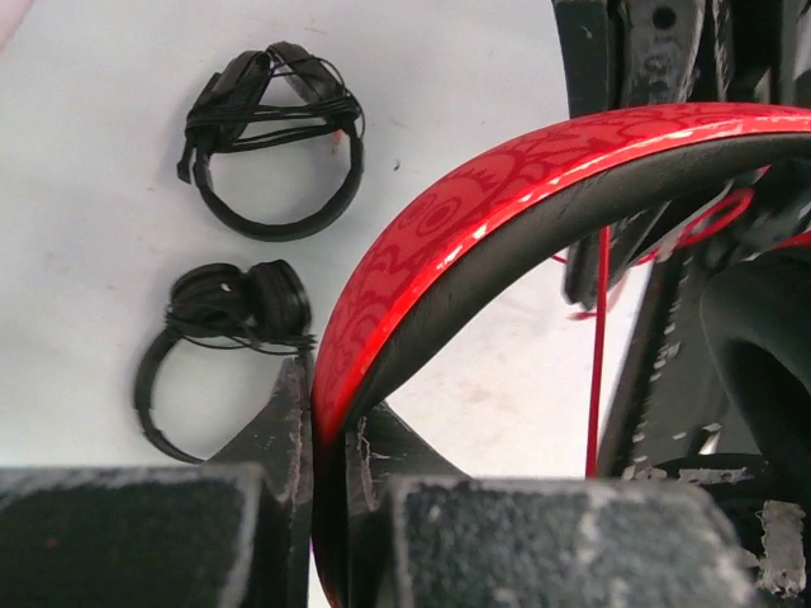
Query: Suppose the black headphones at 228,108 gets nudged to the left in the picture; would it end up more centred?
Result: no
Query: A crop window starts centred on the image; to move it farther from the black headphones at 228,108, should it slide left or right?
Result: right
